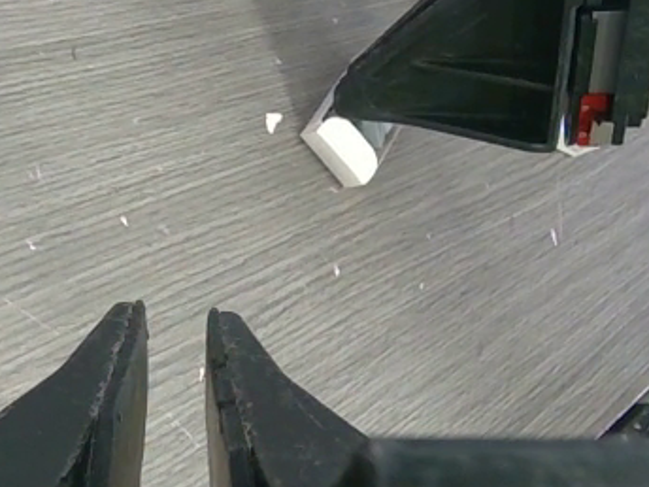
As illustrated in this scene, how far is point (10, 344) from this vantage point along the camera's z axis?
0.733 feet

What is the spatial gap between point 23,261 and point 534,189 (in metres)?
0.28

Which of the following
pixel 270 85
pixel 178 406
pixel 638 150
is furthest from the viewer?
pixel 638 150

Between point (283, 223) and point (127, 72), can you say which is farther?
point (283, 223)

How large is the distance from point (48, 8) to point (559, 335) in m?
0.28

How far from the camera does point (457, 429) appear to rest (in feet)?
1.15

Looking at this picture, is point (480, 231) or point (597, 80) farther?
point (480, 231)

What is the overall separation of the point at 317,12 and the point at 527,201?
0.15 metres

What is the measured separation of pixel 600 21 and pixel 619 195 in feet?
0.83

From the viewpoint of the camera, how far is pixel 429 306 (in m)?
0.36

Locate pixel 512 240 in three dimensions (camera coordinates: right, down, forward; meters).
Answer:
(0.087, -0.002, 0.410)

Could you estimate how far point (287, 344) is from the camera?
297 millimetres

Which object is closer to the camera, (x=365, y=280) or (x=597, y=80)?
(x=597, y=80)

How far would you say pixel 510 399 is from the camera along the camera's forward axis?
1.245 ft

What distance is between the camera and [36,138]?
0.24 meters

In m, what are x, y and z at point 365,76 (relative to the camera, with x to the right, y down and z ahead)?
(0.014, -0.061, 0.302)

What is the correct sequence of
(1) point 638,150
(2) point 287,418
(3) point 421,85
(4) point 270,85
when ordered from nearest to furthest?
(2) point 287,418 < (3) point 421,85 < (4) point 270,85 < (1) point 638,150

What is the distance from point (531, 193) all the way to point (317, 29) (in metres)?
0.15

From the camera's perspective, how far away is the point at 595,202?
47.4 centimetres

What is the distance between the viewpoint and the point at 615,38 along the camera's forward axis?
0.26 metres

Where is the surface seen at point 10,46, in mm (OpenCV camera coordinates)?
(-99, -62, 244)

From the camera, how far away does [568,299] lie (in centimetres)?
43.2

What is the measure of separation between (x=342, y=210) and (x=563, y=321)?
151 mm
